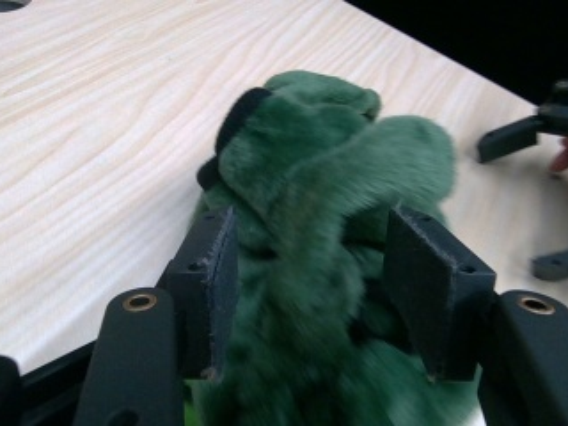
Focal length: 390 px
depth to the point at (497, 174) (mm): 285
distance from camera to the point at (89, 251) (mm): 178
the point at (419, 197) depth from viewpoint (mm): 119
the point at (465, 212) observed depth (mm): 253
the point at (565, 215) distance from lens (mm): 276
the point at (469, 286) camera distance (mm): 71
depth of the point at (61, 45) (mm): 255
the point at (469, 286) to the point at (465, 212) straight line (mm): 201
